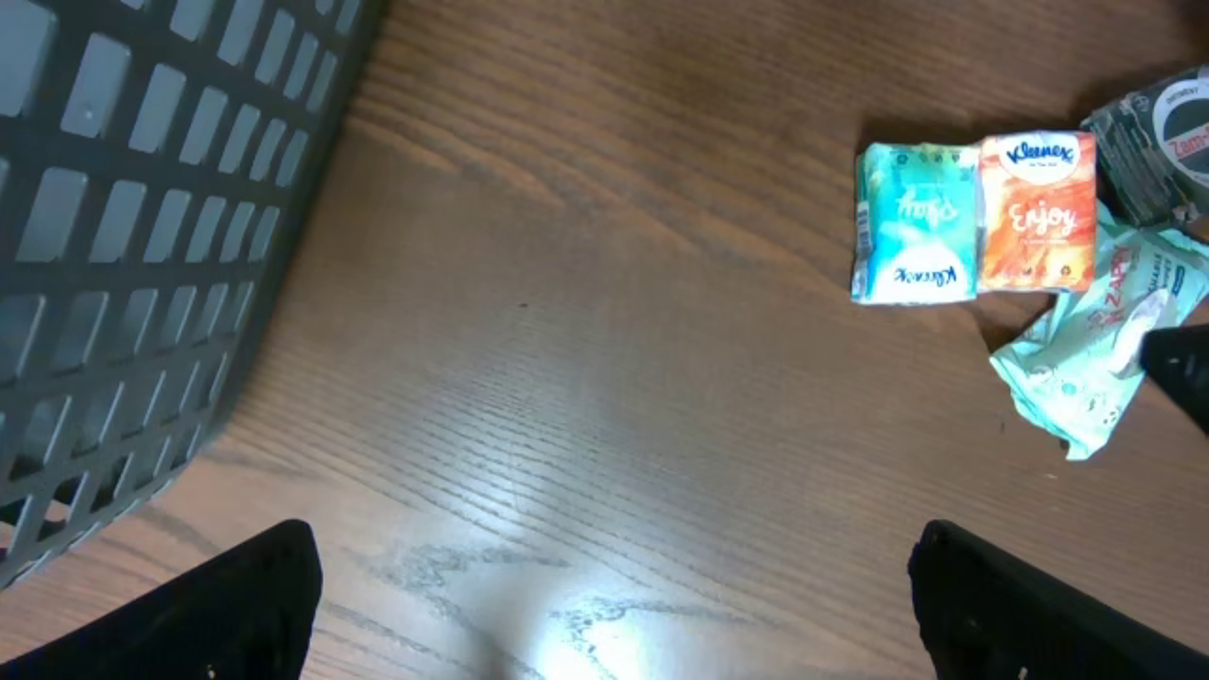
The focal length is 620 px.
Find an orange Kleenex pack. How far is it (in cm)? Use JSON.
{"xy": [1034, 163], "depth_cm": 28.0}
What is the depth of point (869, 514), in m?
0.329
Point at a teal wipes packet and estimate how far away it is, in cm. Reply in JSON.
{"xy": [917, 180], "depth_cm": 28.2}
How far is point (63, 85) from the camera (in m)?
0.147
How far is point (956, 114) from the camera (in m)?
0.309
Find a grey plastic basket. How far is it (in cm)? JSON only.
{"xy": [174, 97], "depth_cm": 18.3}
